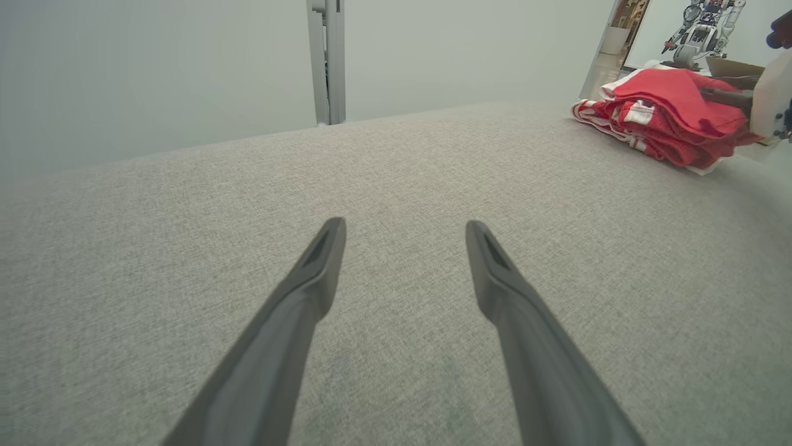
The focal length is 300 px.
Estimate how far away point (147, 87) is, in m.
0.513
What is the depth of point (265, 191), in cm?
22.7
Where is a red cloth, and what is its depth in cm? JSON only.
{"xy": [688, 131], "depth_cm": 30.7}
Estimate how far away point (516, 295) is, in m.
0.074
